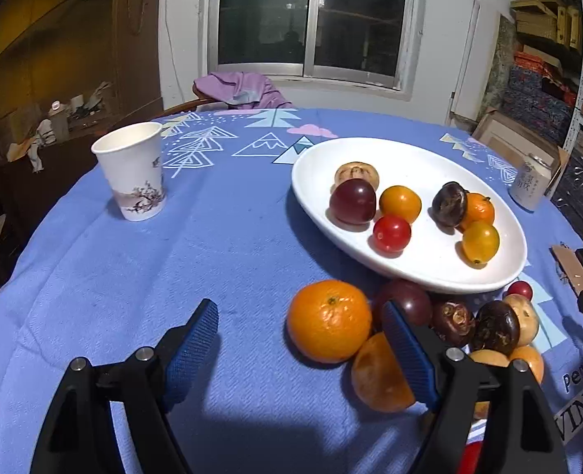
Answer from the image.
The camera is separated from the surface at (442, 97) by 45 inches.
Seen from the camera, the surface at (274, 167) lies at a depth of 12 inches.
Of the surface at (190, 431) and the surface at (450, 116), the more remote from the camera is the surface at (450, 116).
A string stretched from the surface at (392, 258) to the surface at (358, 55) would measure 57 inches.
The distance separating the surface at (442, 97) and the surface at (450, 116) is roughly 5 inches.
